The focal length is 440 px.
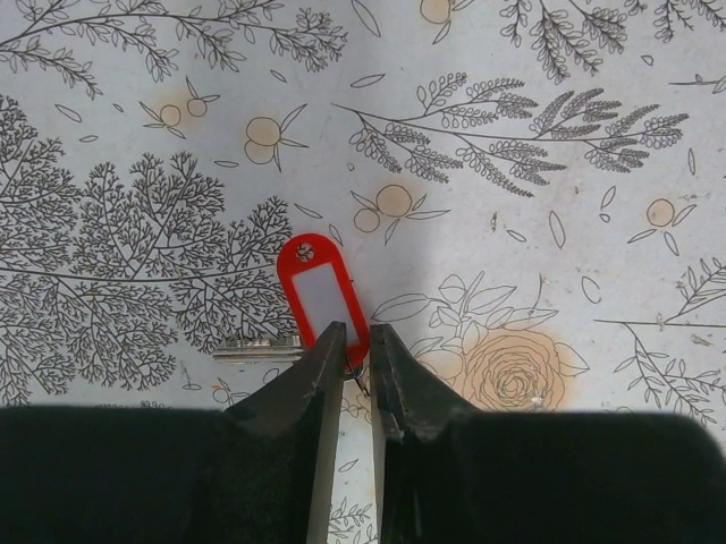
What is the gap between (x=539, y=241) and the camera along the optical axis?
0.148 m

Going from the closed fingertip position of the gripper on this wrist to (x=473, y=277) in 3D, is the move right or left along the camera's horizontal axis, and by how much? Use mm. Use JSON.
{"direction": "right", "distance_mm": 40}

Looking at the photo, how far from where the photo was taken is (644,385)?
157 millimetres

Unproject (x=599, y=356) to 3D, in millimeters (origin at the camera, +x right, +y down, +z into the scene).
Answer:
(83, 28, 155)

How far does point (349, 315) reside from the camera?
15.2 cm

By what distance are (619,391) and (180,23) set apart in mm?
193

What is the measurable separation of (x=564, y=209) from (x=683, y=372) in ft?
0.246

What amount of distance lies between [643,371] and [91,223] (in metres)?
0.199

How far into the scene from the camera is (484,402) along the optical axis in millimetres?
159

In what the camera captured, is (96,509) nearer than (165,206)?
Yes

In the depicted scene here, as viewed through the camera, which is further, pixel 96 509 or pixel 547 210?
pixel 547 210

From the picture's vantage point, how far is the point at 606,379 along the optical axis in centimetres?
15.7

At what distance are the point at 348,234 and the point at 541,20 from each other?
9.0cm

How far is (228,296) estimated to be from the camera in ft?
0.498

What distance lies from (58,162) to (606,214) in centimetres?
18.3

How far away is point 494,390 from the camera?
0.518ft

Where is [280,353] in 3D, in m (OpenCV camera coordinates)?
(-0.030, 0.027, 0.155)

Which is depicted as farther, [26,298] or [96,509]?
[26,298]

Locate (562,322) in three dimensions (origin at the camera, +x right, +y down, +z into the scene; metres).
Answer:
(0.068, 0.016, 0.153)

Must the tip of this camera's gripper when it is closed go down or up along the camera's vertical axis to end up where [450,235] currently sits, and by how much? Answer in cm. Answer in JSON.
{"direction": "up", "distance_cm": 3.3}

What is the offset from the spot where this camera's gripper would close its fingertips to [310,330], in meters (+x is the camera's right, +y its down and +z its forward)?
(-0.015, 0.000, 0.004)

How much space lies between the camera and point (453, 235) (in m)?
0.148

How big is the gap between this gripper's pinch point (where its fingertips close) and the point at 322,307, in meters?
0.014

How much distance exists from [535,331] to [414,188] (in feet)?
0.215

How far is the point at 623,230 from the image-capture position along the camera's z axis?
0.484 feet
